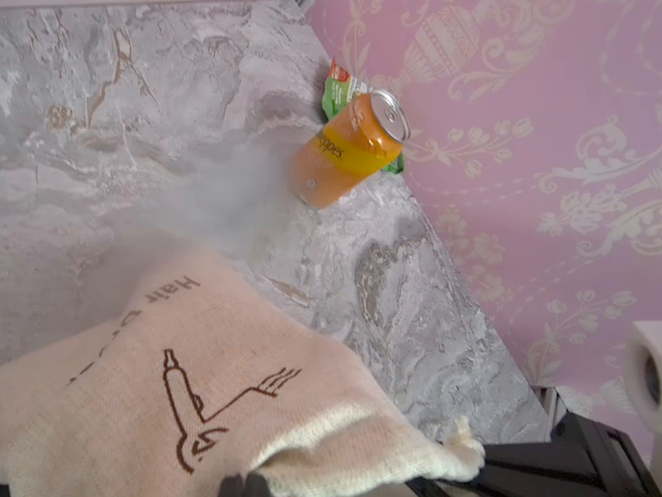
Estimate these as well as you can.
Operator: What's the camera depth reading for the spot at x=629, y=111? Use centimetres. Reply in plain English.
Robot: About 56.2 cm.
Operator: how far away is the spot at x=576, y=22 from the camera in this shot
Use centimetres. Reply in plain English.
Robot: Estimated at 54.9 cm.
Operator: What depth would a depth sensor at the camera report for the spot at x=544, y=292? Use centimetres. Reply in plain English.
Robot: 68.2 cm from the camera.
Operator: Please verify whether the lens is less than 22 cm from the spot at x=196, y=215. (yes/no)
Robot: No
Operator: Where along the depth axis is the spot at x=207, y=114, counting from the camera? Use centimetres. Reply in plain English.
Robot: I'd estimate 38.2 cm.
